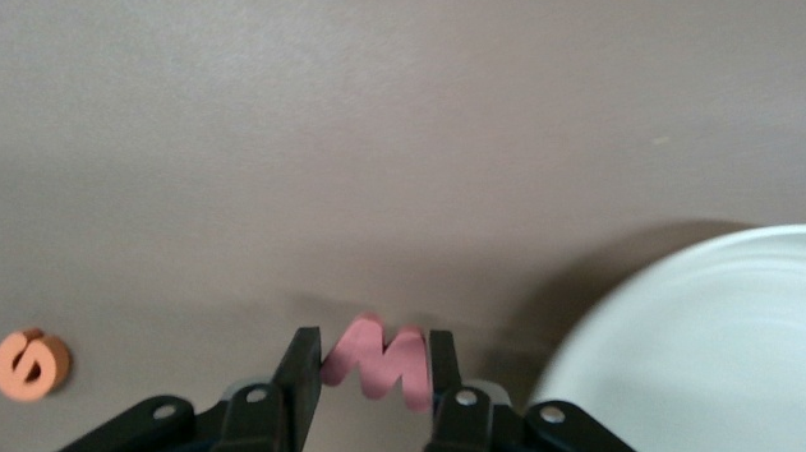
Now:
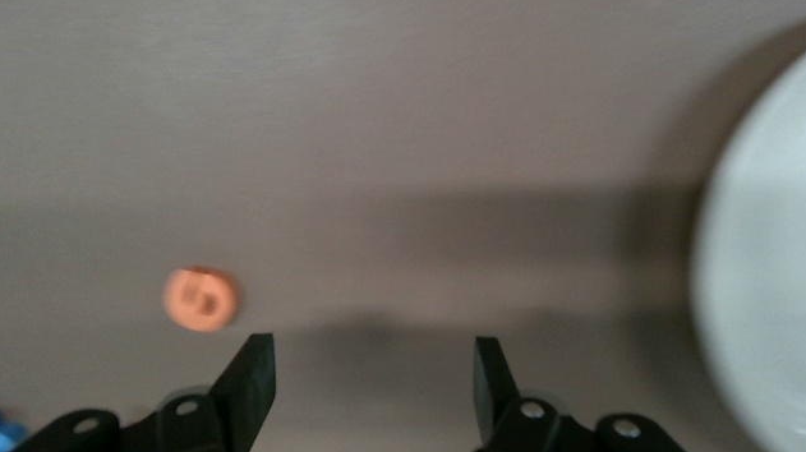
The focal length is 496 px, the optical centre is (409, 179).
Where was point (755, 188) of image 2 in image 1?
[599, 375]
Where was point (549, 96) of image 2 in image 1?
[420, 239]
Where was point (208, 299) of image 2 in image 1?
[37, 366]
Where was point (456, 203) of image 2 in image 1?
[308, 323]
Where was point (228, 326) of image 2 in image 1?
[54, 396]
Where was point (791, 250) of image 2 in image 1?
hidden
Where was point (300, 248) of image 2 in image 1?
[146, 333]
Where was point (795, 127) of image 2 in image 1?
[646, 323]
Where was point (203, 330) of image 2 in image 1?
[22, 398]
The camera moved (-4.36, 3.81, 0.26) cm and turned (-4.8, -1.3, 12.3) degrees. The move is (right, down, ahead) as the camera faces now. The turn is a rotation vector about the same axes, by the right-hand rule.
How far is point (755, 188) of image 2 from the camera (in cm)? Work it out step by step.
In image 1: (599, 375)
Lens distortion: small
Corrected for the turn = (599, 375) rotated by (4.8, 1.3, -12.3) degrees = (639, 285)
Shift in x = 639 - 755 = -116 px
Pixels from centre = 639 - 409 = 230 px
Depth = (focal length × move right - pixels from centre × move ahead) / shift = (496 × (-4.36) - 230 × 0.26) / (-116) = (-2162.56 - 59.8) / (-116) = -2222.36 / (-116) = 19.2 cm
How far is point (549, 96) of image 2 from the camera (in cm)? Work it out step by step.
In image 1: (420, 239)
Lens distortion: small
Corrected for the turn = (420, 239) rotated by (4.8, 1.3, -12.3) degrees = (439, 193)
Shift in x = 439 - 549 = -110 px
Pixels from centre = 439 - 409 = 30 px
Depth = (focal length × move right - pixels from centre × move ahead) / shift = (496 × (-4.36) - 30 × 0.26) / (-110) = (-2162.56 - 7.8) / (-110) = -2170.36 / (-110) = 19.7 cm
